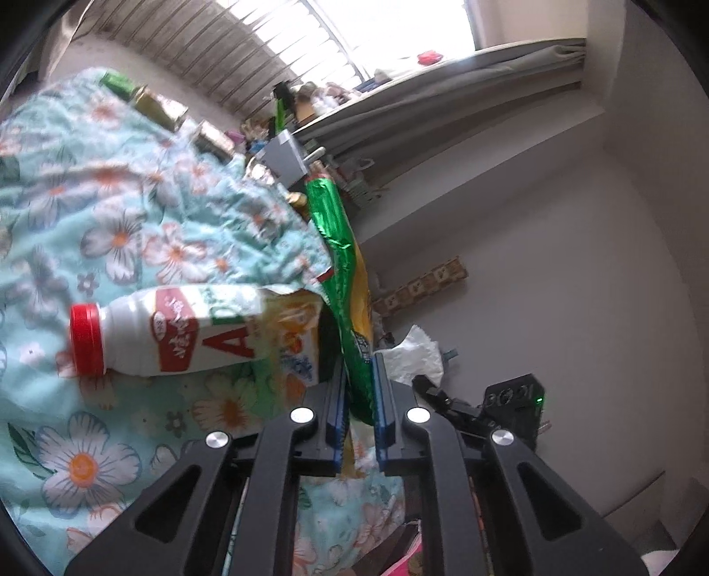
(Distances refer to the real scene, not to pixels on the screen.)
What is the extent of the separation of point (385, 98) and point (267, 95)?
4.090 ft

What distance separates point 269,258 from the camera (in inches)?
13.27

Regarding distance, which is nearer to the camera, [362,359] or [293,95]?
[362,359]

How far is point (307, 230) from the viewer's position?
1.636 ft

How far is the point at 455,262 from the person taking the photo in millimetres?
1737

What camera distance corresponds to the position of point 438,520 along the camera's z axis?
0.133 feet

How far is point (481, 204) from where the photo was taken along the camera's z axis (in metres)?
1.709

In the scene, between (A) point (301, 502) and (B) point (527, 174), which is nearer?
(A) point (301, 502)

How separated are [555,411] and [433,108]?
2.184m

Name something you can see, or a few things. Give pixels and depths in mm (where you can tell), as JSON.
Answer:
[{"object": "red cap", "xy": [87, 340]}, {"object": "floral bedspread", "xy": [111, 213]}, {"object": "green snack bag", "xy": [344, 270]}, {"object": "tissue", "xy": [414, 355], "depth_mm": 267}, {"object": "white bottle", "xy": [177, 335], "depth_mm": 129}, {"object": "crumpled yellow wrapper", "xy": [295, 337]}]

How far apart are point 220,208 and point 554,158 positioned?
7.069 ft

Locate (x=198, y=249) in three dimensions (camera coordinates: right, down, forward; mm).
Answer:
(-152, -48, 232)

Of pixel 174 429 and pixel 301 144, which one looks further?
pixel 301 144

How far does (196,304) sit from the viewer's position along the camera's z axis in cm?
14.7

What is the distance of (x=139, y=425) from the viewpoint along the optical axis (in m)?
0.109

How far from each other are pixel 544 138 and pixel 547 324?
1275 mm

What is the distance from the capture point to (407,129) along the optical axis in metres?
1.348

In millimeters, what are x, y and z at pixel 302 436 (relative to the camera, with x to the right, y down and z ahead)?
(-15, 41, 72)
